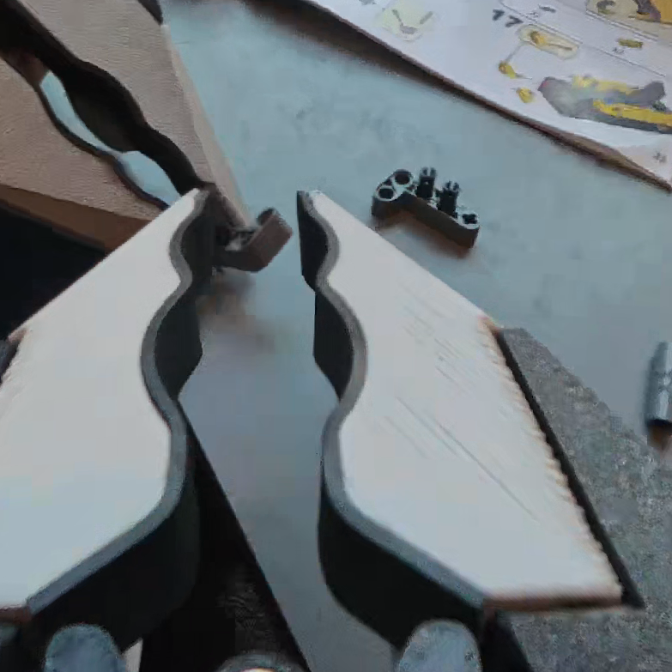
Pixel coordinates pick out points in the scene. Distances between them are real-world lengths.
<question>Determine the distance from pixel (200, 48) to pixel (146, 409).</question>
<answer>20.6 cm</answer>
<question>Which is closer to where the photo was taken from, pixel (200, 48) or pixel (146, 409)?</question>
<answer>pixel (146, 409)</answer>
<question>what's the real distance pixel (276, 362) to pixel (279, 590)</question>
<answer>5.6 cm</answer>
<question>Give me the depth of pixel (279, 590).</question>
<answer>15.4 cm</answer>
